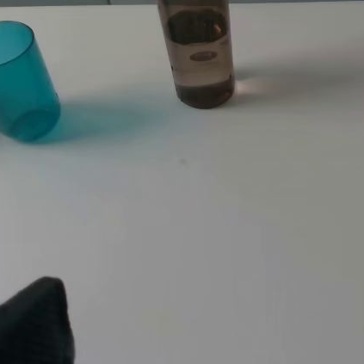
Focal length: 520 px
Prompt: Are you pointing at the bottle at <191, 33> closely enough that the miss is under 20 mm?
Response: No.

Prompt: Along the approach vector, what's the offset from the TCP to the bottle at <191, 33> in millimeters?
Response: 374

